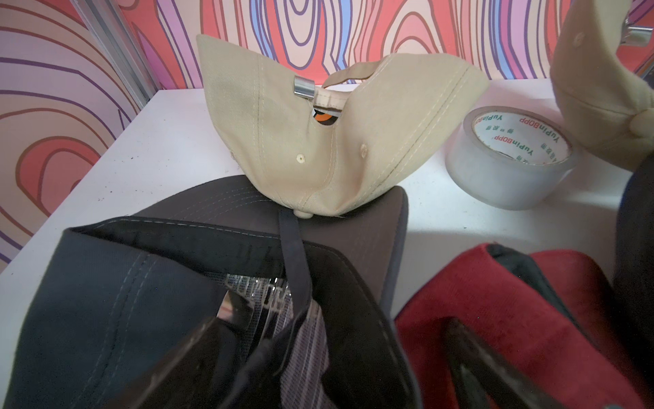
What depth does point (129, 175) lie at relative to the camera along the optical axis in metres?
0.254

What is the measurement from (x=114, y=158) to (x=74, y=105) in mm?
87

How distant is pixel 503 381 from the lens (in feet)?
0.208

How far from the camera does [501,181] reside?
0.203 m

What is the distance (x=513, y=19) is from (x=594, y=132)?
305 mm

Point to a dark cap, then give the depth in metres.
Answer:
(106, 300), 0.105 metres

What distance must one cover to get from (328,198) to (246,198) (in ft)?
0.201

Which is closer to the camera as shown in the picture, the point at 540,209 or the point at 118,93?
the point at 540,209

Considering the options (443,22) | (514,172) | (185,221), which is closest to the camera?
(185,221)

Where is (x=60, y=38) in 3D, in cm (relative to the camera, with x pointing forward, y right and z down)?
(27.0, -31.7, -17.9)

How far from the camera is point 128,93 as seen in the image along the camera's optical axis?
35.7 centimetres

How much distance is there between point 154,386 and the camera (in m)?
0.063

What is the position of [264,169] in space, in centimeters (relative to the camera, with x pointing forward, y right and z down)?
(18.4, -5.1, -2.3)

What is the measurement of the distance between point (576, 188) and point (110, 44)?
0.606 meters

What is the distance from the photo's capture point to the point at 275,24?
34.9 cm

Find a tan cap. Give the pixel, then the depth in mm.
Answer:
(319, 142), 211 mm

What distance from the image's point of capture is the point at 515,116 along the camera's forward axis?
0.783 feet

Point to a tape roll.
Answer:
(513, 155)

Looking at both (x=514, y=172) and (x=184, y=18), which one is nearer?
(x=514, y=172)

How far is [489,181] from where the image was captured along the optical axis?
20.9cm
